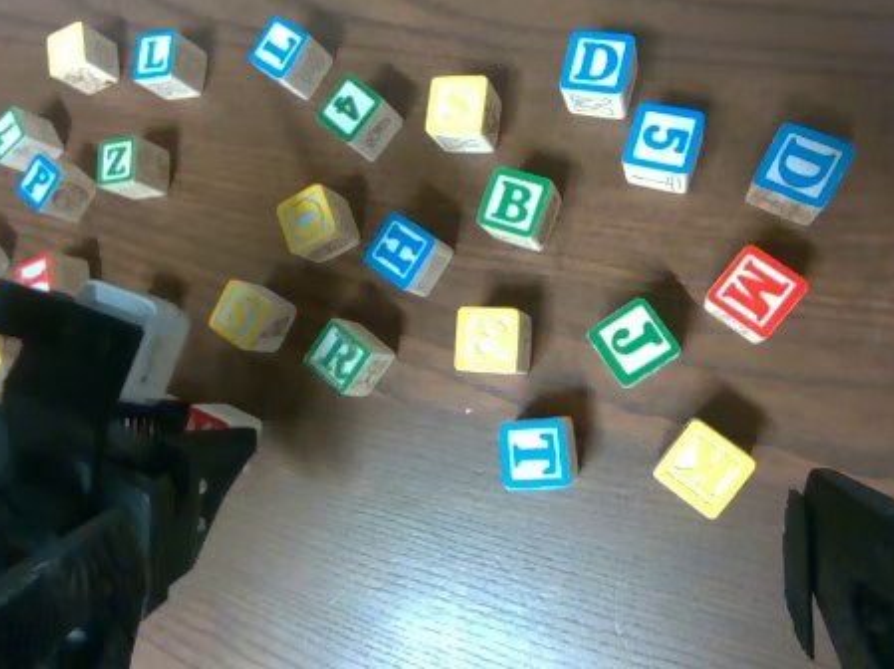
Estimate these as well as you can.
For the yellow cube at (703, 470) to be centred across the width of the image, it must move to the left.
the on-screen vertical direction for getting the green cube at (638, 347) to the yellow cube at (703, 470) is down
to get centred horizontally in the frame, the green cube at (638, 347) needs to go left.
